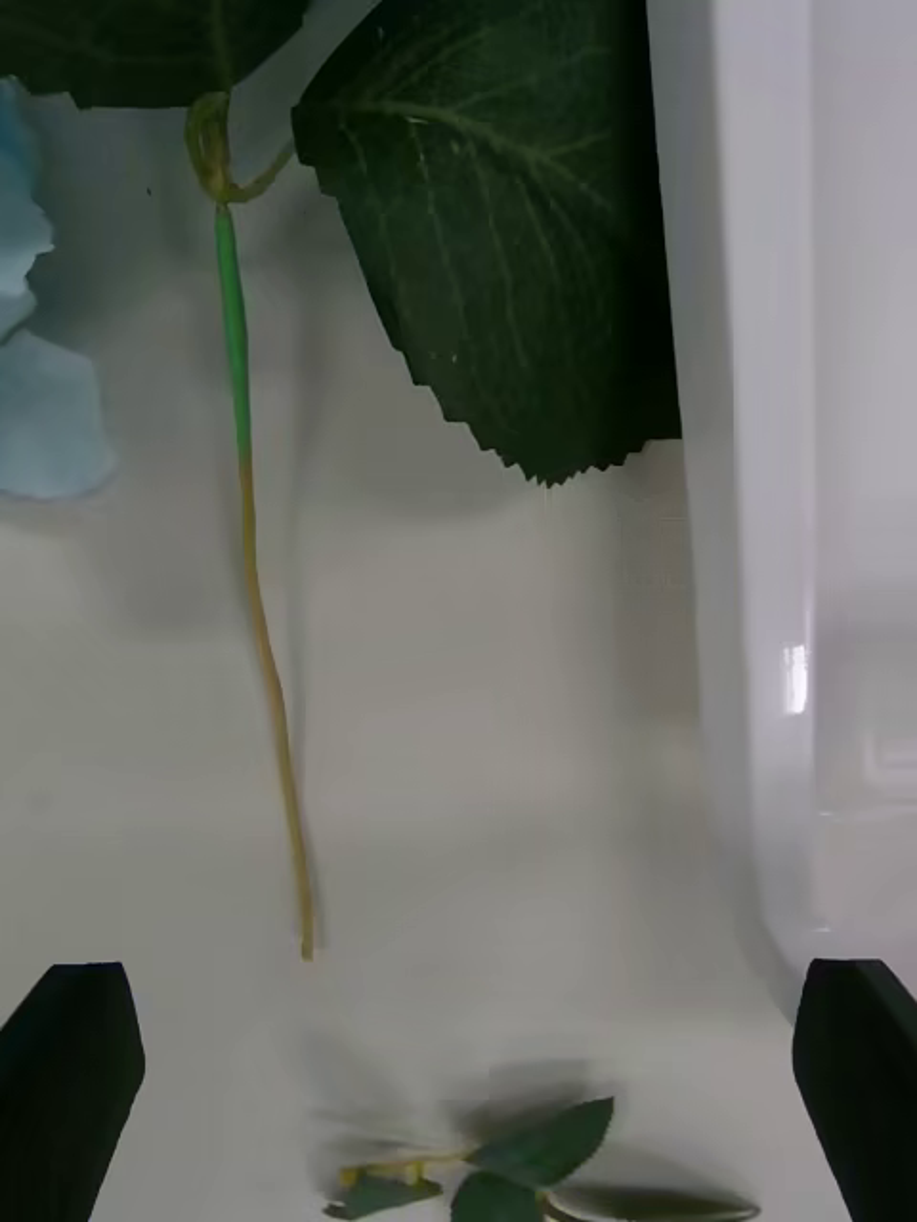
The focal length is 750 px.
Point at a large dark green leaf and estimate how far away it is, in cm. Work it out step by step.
Pixel: (507, 231)
Endpoints: (355, 252), (662, 227)
Size in the image = √((662 - 355)² + (252 - 227)²) = 308 px
Actual size ≈ 4.7 cm
Distance = focal length × actual size / size in the image = 750 × 4.7 / 308 = 11.4 cm
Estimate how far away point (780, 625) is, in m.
0.128
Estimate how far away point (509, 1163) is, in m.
0.250
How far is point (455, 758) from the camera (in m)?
0.193
